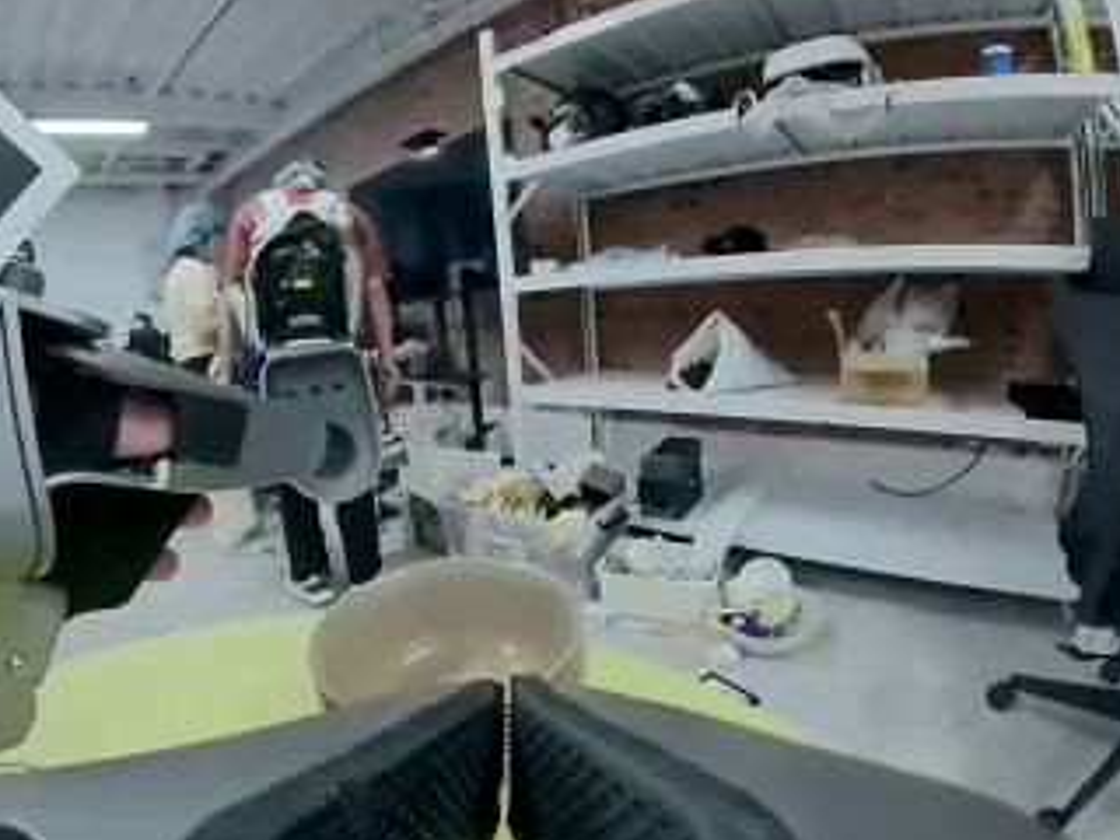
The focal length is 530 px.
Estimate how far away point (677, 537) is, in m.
1.743
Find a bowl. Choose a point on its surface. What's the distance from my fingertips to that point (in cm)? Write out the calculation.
Where the fingertips would meet: at (475, 664), depth ~ 10.7 cm
Bowl: at (442, 621), depth ~ 26.2 cm
Ahead = object depth - fingertip depth = 26.2 - 10.7 = 15.5 cm
Right of the fingertips ~ -2.7 cm
Down from the fingertips ~ 5.4 cm
Distance = sqrt(ahead**2 + right**2 + down**2) = sqrt(15.5**2 + (-2.7)**2 + 5.4**2) = 16.6 cm
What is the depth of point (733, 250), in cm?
152.0
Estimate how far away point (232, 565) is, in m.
2.147
